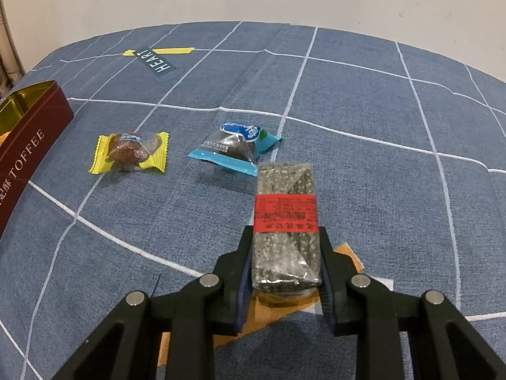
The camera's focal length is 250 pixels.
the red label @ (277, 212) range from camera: 10.1 centimetres
